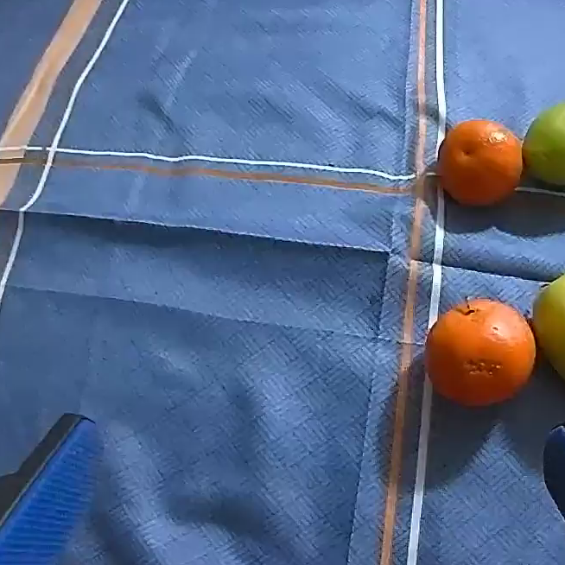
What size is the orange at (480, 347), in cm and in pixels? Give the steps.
True span ≈ 3.6 cm
Edges: (480, 300), (480, 405)
Span in pixels = 405 - 300 = 105 px
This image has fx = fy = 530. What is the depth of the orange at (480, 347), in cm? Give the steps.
Depth = focal length · true span / span in pixels = 530 · 3.6 / 105 = 18.2 cm
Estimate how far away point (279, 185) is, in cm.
23.4
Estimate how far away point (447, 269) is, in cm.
21.0
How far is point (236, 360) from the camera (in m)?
0.204
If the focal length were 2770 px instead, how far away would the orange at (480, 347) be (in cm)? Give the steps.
Depth = focal length · true span / span in pixels = 2770 · 3.6 / 105 = 95.0 cm
